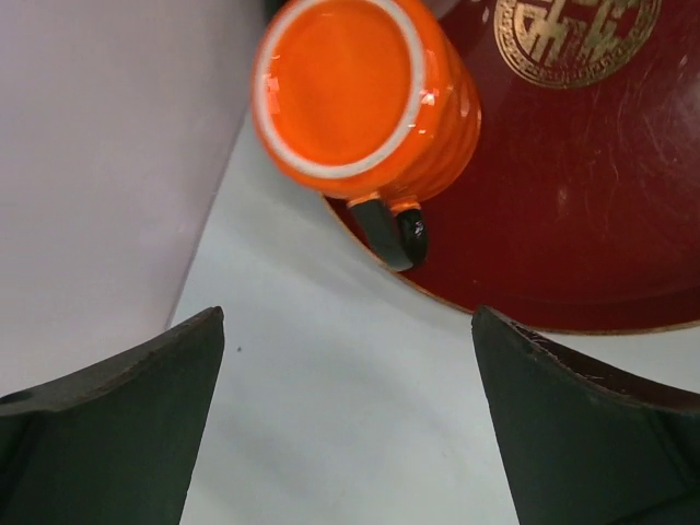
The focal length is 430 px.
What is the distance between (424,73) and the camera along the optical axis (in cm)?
14.3

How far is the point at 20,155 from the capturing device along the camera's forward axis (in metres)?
0.191

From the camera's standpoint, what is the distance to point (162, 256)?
29.8 centimetres

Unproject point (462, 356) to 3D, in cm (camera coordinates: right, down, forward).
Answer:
(6.2, 5.4, 23.9)

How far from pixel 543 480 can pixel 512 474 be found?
20mm

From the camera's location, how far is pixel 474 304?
214 millimetres

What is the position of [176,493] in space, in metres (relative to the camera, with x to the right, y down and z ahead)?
(-0.045, 0.060, 0.108)

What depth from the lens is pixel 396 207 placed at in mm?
213

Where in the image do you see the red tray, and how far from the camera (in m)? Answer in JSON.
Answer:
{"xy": [591, 219], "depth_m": 0.205}

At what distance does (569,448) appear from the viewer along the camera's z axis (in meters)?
0.083

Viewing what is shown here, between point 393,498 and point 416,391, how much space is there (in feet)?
0.244

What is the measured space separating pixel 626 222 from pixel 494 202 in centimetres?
6.1

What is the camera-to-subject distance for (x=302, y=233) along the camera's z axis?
269 millimetres

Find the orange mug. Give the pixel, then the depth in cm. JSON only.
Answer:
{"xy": [361, 93], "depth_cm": 15.5}

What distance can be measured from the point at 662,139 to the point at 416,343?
15.7cm

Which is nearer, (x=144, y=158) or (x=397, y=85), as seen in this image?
(x=397, y=85)

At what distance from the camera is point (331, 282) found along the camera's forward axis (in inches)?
10.42

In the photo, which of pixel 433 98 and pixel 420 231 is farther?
pixel 420 231

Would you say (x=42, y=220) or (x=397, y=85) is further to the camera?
(x=42, y=220)
